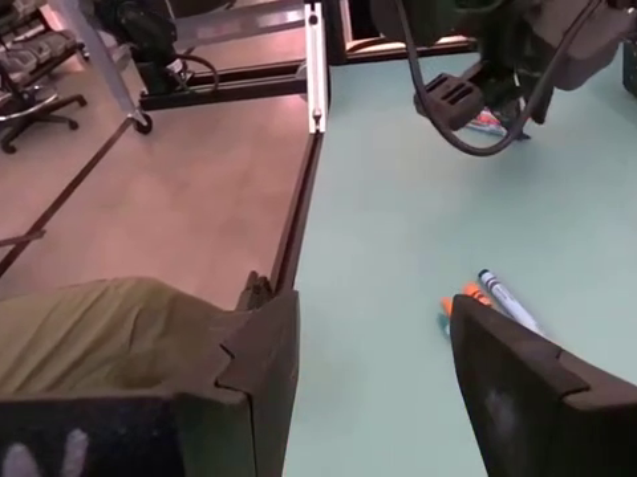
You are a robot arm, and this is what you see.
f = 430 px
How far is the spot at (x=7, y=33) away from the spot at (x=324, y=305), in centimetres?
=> 359
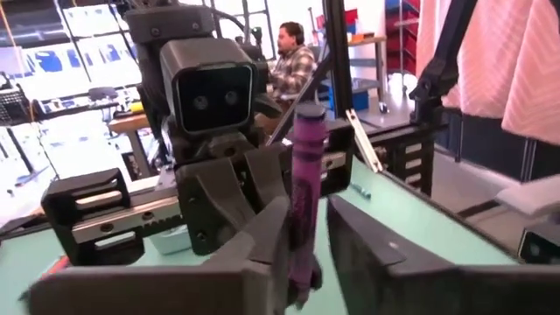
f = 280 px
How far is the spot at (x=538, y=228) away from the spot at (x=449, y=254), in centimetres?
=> 9
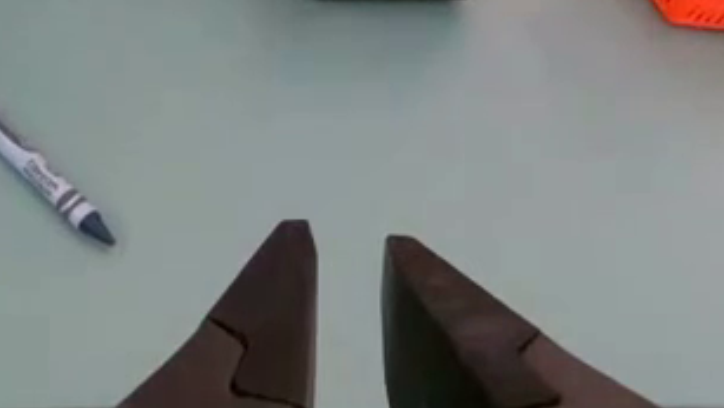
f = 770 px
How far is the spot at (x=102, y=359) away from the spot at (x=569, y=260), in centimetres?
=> 17
